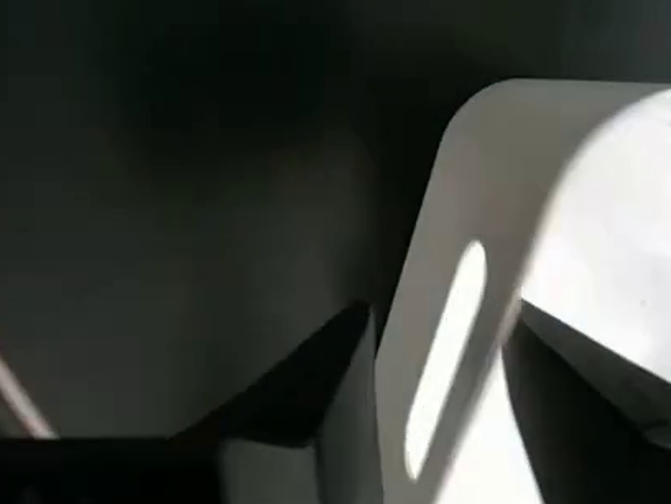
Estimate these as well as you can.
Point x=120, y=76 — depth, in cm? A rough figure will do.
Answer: 15cm
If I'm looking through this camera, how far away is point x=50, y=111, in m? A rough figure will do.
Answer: 0.15m
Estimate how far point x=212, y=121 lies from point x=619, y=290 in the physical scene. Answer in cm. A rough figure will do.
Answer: 14cm
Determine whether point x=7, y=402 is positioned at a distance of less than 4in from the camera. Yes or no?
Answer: No
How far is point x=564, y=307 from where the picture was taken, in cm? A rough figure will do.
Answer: 18cm
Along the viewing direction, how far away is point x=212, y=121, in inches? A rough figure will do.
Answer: 6in
